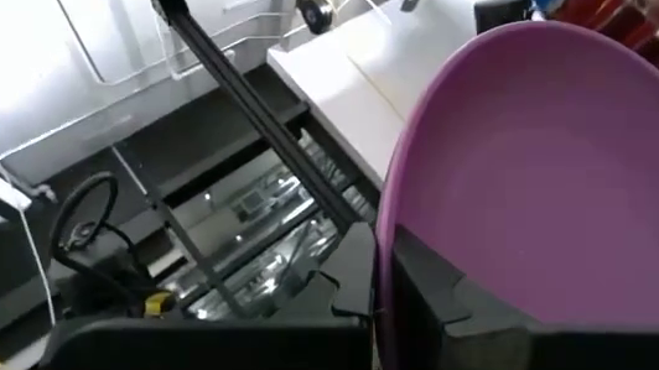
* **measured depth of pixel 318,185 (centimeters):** 61
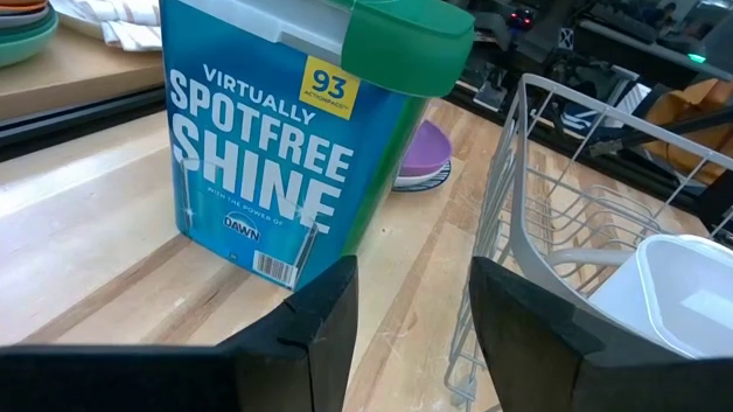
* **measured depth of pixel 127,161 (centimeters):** 33
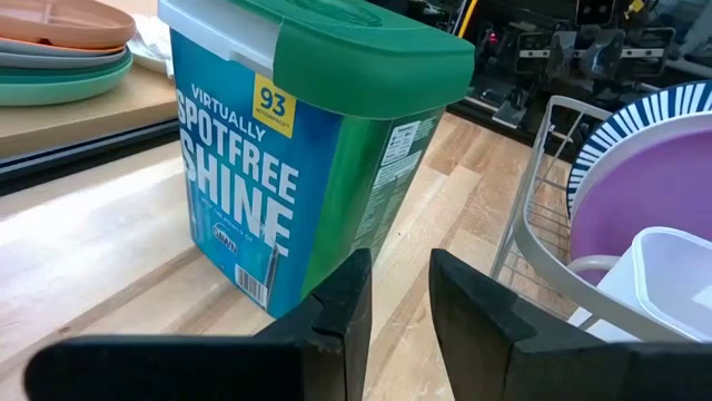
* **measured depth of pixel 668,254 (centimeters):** 16
